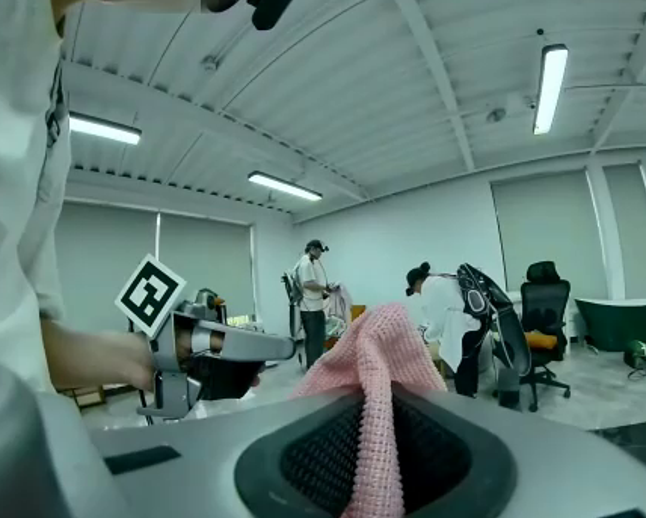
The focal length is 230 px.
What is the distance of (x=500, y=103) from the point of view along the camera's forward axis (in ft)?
4.726

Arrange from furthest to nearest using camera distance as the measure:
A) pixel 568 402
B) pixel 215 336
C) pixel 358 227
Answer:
pixel 358 227 > pixel 568 402 > pixel 215 336

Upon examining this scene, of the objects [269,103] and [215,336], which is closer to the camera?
[215,336]

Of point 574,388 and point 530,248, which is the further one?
point 530,248

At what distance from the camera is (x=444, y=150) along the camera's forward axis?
2.694 m

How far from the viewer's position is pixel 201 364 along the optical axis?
22.3cm

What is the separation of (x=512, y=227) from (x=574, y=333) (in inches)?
69.59

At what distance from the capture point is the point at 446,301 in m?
1.382

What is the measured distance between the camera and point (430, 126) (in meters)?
2.264

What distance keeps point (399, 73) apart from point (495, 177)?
2267 millimetres

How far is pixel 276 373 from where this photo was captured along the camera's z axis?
3139 millimetres

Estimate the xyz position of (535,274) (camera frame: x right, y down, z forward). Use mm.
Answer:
(1943, 124, 1523)

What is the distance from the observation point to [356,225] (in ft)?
13.785

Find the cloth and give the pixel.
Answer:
(375, 411)

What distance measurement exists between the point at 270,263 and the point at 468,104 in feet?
13.806

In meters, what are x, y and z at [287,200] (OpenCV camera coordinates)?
(-0.715, -1.150, 4.517)

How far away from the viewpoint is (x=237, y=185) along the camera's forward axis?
12.478 feet

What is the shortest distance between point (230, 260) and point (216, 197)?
1.168 meters
